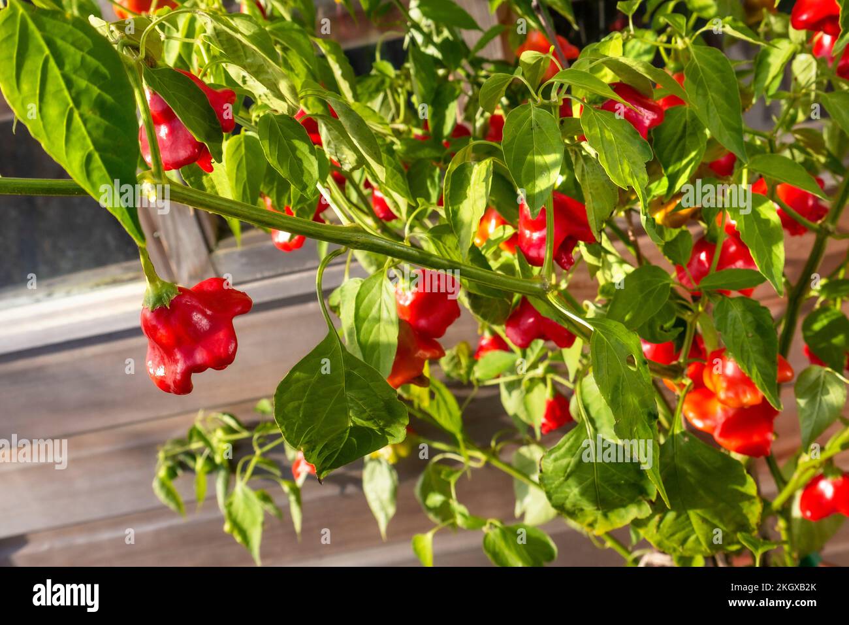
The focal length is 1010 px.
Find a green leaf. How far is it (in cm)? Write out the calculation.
Pixel: (337, 407)
Edges: (286, 375), (400, 441)
Apparent size = sqrt((400 - 286)^2 + (441 - 375)^2) = 132 px
Real size: about 5.4 cm
Distance = focal length * real size / apparent size = 1010 * 5.4 / 132 = 41.3 cm
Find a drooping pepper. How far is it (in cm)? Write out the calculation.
Pixel: (192, 333)
Edges: (153, 380), (231, 287)
Apparent size = sqrt((231 - 153)^2 + (380 - 287)^2) = 121 px
Real size: about 5.2 cm
Distance = focal length * real size / apparent size = 1010 * 5.2 / 121 = 43.4 cm
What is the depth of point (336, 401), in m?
0.416
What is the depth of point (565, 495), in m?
0.508
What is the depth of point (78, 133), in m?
0.309
